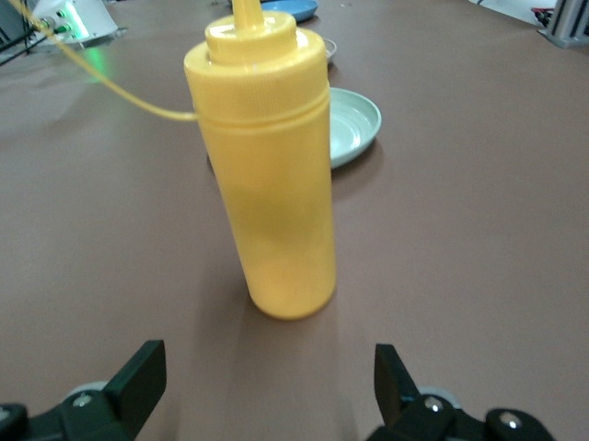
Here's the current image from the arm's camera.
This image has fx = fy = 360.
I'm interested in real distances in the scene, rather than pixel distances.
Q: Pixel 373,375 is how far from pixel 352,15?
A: 91.5 centimeters
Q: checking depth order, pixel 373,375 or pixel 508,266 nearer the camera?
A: Pixel 373,375
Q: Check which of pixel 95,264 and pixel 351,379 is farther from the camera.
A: Pixel 95,264
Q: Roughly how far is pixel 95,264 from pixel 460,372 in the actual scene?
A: 28.8 centimeters
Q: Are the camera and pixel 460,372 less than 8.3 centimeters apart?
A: No
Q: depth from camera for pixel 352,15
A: 88.3 centimeters
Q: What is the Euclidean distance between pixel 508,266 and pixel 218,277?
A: 21.3 centimeters
